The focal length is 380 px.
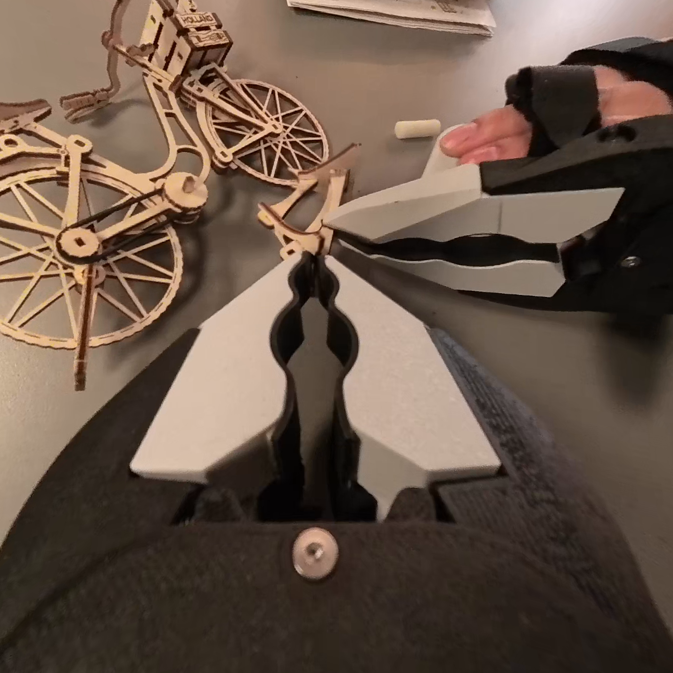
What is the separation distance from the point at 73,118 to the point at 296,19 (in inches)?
6.32

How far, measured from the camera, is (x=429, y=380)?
8.4 centimetres

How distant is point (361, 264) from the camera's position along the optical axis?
0.185 metres

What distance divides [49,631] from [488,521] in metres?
0.058

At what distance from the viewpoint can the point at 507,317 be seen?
0.195m

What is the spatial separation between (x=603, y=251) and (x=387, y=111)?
0.149 meters

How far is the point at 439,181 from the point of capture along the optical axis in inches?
5.33

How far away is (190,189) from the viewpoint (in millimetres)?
140

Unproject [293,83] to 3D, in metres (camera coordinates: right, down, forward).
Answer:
(-0.026, -0.154, 0.212)

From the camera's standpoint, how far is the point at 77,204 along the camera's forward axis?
12.1 cm

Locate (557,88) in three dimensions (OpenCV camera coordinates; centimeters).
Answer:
(7.8, -8.9, 12.9)

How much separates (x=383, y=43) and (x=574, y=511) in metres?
0.294

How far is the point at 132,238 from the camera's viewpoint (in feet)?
0.410

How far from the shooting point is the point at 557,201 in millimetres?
124

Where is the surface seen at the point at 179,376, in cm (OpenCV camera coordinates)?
(-3.4, 0.8, 8.2)

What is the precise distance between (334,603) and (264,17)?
302 millimetres

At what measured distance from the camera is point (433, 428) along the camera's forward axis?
75 millimetres

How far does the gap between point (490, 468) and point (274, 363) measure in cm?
4.6
